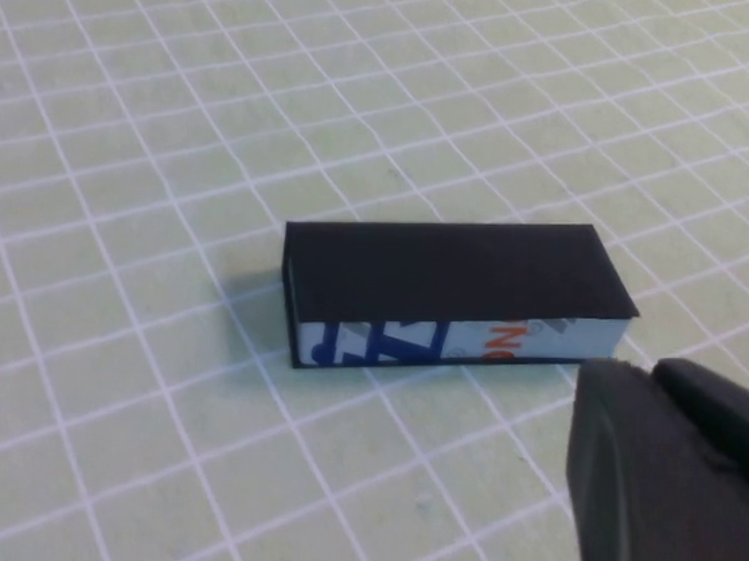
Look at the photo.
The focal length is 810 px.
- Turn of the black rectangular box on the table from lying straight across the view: 7 deg
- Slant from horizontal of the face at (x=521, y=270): 7 deg
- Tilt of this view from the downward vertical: 41 deg
